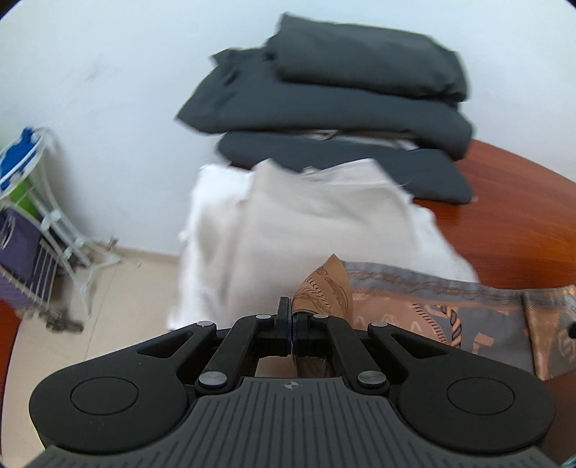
Looking at the spot at x=435, y=220 and the spot at x=243, y=350, the camera sits closer to the spot at x=243, y=350.
From the camera's viewpoint, the farther of the spot at x=275, y=253 and the spot at x=251, y=74 is the spot at x=251, y=74.
The spot at x=478, y=108 appears at a camera distance of 0.460 meters.
The spot at x=243, y=199 lies at roughly 0.261 meters from the camera.
Along the camera's viewing axis, the spot at x=266, y=200 is 0.246 meters out.
